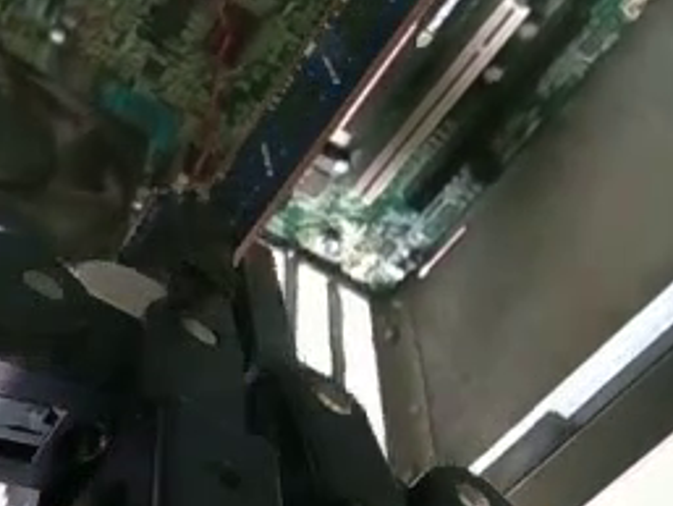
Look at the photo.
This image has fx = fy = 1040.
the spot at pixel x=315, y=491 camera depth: 10.4 centimetres.
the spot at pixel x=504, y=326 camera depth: 34.9 centimetres.
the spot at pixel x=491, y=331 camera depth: 35.4 centimetres.
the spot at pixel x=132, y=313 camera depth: 12.2 centimetres.
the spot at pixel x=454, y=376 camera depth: 36.1 centimetres.
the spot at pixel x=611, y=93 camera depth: 36.5 centimetres.
